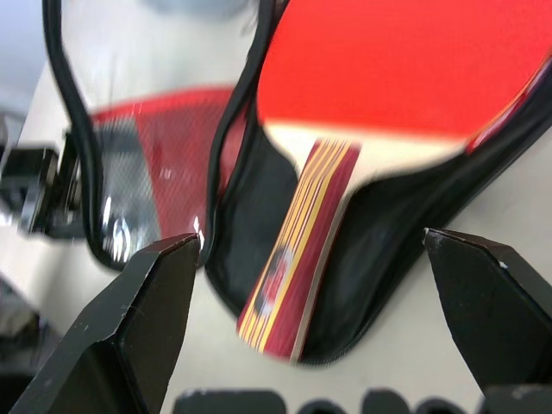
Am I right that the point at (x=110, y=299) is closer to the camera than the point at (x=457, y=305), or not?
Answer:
yes
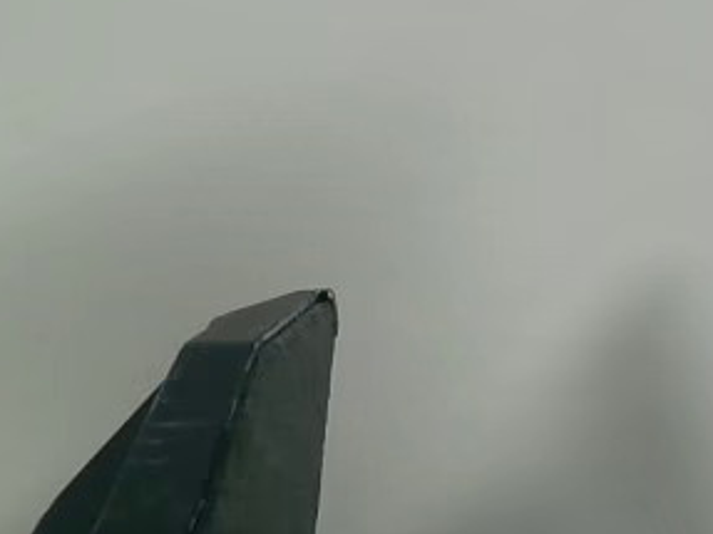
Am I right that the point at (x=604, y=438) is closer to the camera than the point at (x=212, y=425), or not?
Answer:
no
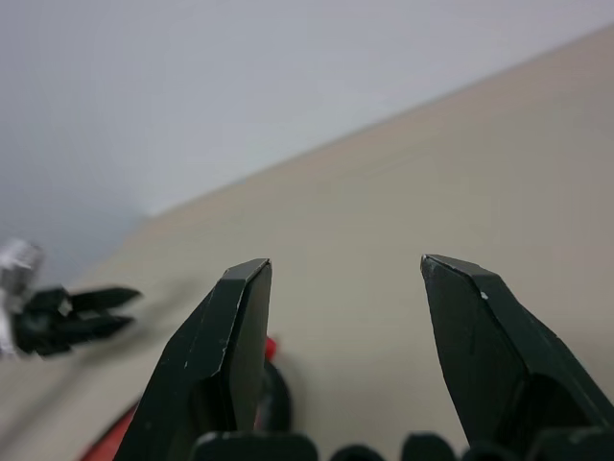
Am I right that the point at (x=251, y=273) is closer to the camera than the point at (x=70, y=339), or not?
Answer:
yes
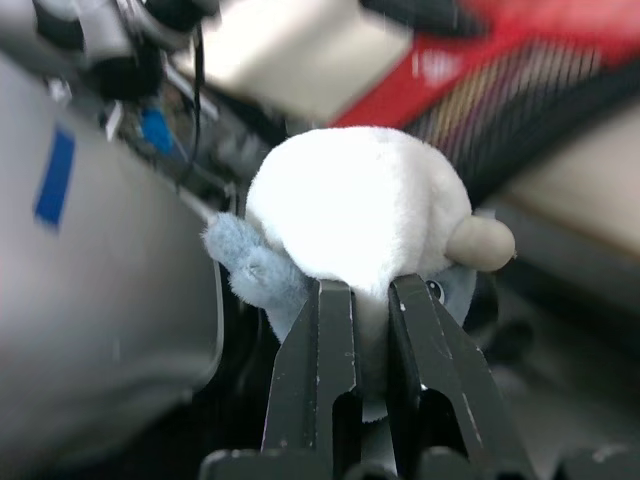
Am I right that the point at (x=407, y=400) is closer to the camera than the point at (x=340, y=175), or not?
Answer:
yes
